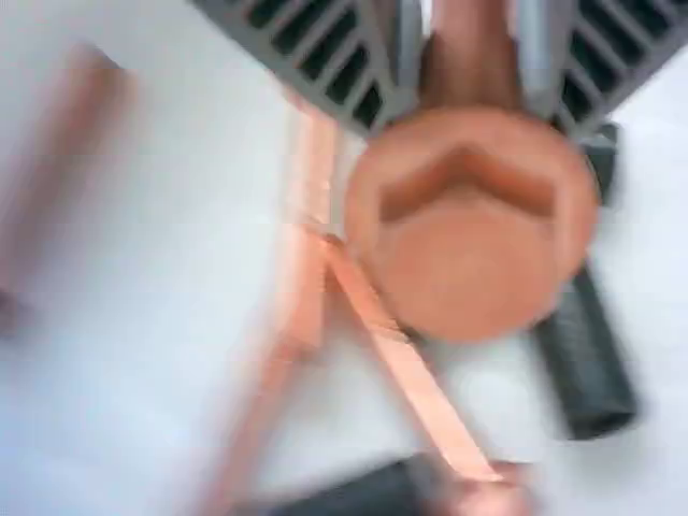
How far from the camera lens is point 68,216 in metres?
0.223

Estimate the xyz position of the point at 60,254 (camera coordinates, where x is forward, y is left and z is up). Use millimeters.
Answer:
(228, 132, 2)

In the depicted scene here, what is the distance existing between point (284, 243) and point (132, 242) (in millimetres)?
71

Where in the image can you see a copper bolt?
(468, 230)

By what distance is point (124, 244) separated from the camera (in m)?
0.229

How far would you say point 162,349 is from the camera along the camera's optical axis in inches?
9.74

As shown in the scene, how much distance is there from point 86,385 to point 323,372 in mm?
122

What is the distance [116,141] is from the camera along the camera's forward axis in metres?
0.215

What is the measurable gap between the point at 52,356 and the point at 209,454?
0.096 metres

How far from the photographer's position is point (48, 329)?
24.0 cm

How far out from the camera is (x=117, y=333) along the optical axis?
0.243 metres

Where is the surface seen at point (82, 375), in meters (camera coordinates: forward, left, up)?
(0.250, 0.134, -0.060)

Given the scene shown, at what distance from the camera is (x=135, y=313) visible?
0.240m

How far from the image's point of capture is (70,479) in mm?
270

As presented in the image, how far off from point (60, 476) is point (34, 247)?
0.134 metres
